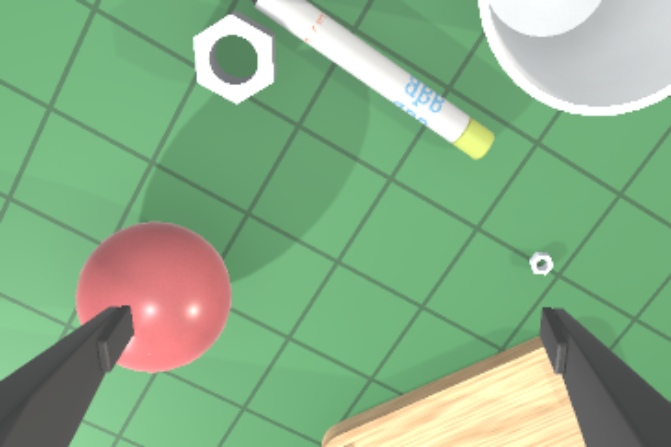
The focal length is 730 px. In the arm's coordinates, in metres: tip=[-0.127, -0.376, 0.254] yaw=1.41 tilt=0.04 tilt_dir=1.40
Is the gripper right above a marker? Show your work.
Marker: at (357, 57)
Where the gripper would land: (339, 138)
Offset right in the picture: about 0.008 m
Offset up in the picture: about 0.039 m
Picture right, in the arm's axes = (cos(yaw), sin(yaw)) = (cos(1.41), sin(1.41)) = (0.160, 0.987)
Picture up, in the arm's axes = (-sin(yaw), cos(yaw)) = (-0.987, 0.160)
Move = offset right * picture right + offset up * picture up = 0.008 * (0.160, 0.987) + 0.039 * (-0.987, 0.160) = (-0.037, 0.014) m
New position = tip + move = (-0.127, -0.376) + (-0.037, 0.014) = (-0.164, -0.362) m
Distance to move = sqrt((-0.037)^2 + 0.014^2) = 0.040 m
Lined up (within 0.02 m)? 0.040 >= 0.02, so no
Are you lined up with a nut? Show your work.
Nut: at (217, 74)
Where the gripper would land: (339, 138)
Offset right in the picture: about -0.052 m
Offset up in the picture: about 0.032 m
Picture right, in the arm's axes = (cos(yaw), sin(yaw)) = (cos(1.41), sin(1.41)) = (0.160, 0.987)
Picture up, in the arm's axes = (-sin(yaw), cos(yaw)) = (-0.987, 0.160)
Move = offset right * picture right + offset up * picture up = -0.052 * (0.160, 0.987) + 0.032 * (-0.987, 0.160) = (-0.040, -0.046) m
New position = tip + move = (-0.127, -0.376) + (-0.040, -0.046) = (-0.167, -0.422) m
Distance to move = sqrt((-0.040)^2 + (-0.046)^2) = 0.061 m
Lined up (within 0.02 m)? 0.061 >= 0.02, so no
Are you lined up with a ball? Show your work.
Ball: at (159, 293)
Where the gripper would land: (339, 138)
Offset right in the picture: about -0.074 m
Offset up in the picture: about -0.048 m
Picture right, in the arm's axes = (cos(yaw), sin(yaw)) = (cos(1.41), sin(1.41)) = (0.160, 0.987)
Picture up, in the arm's axes = (-sin(yaw), cos(yaw)) = (-0.987, 0.160)
Move = offset right * picture right + offset up * picture up = -0.074 * (0.160, 0.987) + (-0.048) * (-0.987, 0.160) = (0.036, -0.081) m
New position = tip + move = (-0.127, -0.376) + (0.036, -0.081) = (-0.091, -0.457) m
Distance to move = sqrt(0.036^2 + (-0.081)^2) = 0.089 m
Lined up (within 0.02 m)? 0.089 >= 0.02, so no
